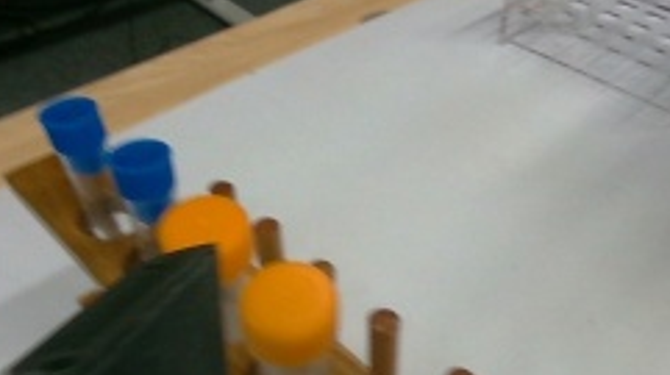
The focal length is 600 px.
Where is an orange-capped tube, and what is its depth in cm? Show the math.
Pixel: (290, 295)
Opposite edges: (248, 341), (335, 341)
Span in the image = 335 - 248 = 87 px
Actual span: about 1.8 cm
Distance from the camera = focal length * actual span / span in the image = 600 * 1.8 / 87 = 12.4 cm
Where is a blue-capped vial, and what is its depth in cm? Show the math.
Pixel: (70, 115)
Opposite edges: (61, 97), (121, 232)
Span in the image = sqrt((121 - 61)^2 + (232 - 97)^2) = 148 px
Actual span: about 4.4 cm
Distance from the camera = focal length * actual span / span in the image = 600 * 4.4 / 148 = 17.8 cm
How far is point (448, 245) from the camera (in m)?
0.313
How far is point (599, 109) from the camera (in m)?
0.406
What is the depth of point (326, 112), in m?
0.390
